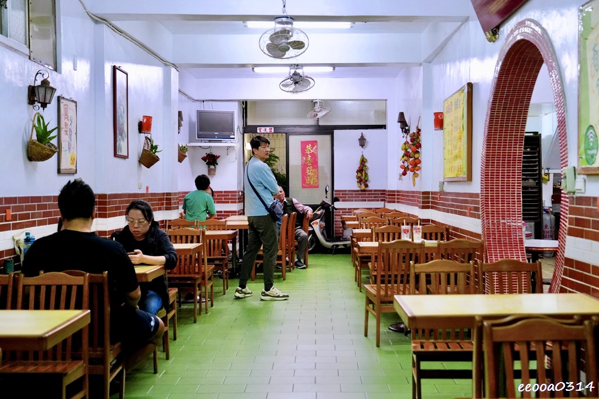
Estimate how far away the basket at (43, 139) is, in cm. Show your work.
Endpoints: (40, 113), (31, 161)
Actual size ≈ 34.4 cm
Size in the image = √((40 − 31)² + (161 − 113)²) = 49 px
Focal length ≈ 750 px
Distance = focal length × actual size / size in the image = 750 × 34.4 / 49 = 526.5 cm
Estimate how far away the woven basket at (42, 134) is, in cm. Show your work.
Endpoints: (40, 112), (30, 161)
Actual size ≈ 34.6 cm
Size in the image = √((40 − 30)² + (161 − 112)²) = 50 px
Distance = focal length × actual size / size in the image = 750 × 34.6 / 50 = 519.0 cm
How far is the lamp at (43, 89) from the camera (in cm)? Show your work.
Endpoints: (43, 69), (43, 110)
Actual size ≈ 27.5 cm
Size in the image = 110 − 69 = 41 px
Distance = focal length × actual size / size in the image = 750 × 27.5 / 41 = 503.0 cm
